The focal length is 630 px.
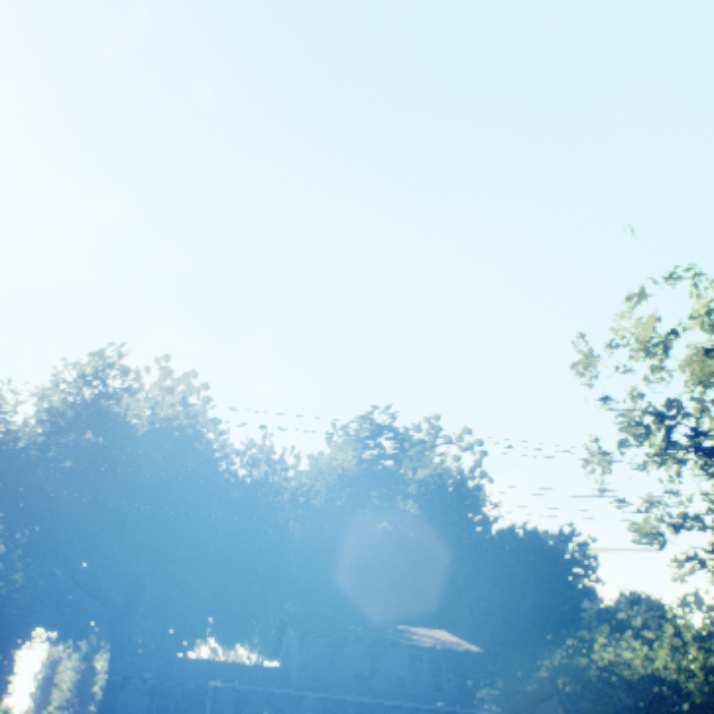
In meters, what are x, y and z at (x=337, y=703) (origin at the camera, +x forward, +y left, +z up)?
(34.13, 1.08, -20.15)

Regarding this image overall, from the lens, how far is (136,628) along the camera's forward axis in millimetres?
60042

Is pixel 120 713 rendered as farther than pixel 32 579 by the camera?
No

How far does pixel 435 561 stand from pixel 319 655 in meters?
22.6

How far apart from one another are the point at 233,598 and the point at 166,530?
916cm

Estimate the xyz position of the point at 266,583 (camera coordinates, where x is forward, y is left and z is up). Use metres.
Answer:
(50.44, 7.62, -19.36)

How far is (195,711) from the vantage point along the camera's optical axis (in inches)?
1262

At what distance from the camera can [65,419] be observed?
168 ft

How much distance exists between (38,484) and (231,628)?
68.3ft

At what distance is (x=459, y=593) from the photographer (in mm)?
61100

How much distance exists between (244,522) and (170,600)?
11.9m

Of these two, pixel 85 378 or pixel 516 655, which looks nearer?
pixel 85 378

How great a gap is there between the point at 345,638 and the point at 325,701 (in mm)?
3725

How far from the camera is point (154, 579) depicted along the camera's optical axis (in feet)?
174

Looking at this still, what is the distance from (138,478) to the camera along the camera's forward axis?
4843 centimetres

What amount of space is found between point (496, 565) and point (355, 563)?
43.2 ft

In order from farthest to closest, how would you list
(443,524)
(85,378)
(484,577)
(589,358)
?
(443,524) → (484,577) → (85,378) → (589,358)

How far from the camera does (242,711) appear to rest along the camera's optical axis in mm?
32655

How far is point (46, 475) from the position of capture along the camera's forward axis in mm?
47914

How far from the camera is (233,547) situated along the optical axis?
51471 millimetres

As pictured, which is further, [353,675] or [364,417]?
[364,417]

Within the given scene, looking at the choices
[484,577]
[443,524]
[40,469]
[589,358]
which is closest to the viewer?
[589,358]

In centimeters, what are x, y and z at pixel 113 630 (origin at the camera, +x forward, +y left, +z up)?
(5249, 2236, -2540)
